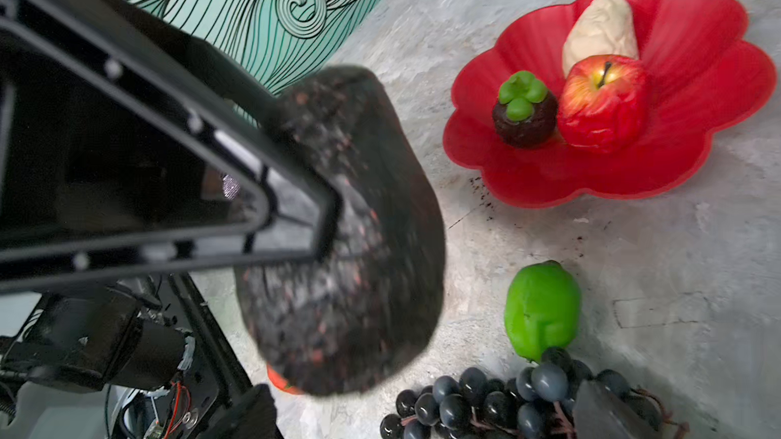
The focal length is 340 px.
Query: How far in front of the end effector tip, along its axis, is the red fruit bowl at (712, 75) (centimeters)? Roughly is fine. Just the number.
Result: 22
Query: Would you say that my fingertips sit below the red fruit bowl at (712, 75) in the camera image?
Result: yes
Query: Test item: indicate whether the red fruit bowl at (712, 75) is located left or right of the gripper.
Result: right
